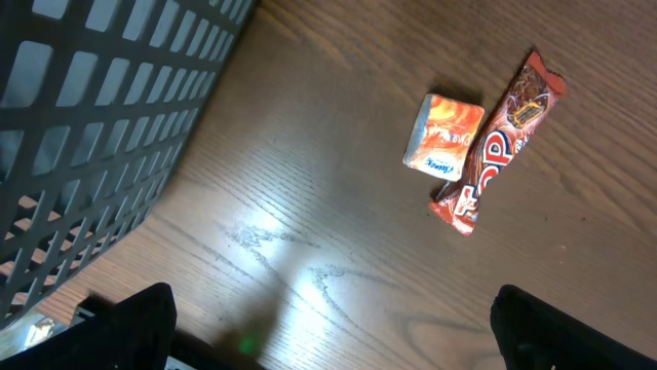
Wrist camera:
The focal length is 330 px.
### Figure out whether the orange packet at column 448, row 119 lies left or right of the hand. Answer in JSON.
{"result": "right"}

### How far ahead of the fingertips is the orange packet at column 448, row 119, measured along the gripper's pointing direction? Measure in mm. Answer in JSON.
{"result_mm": 233}

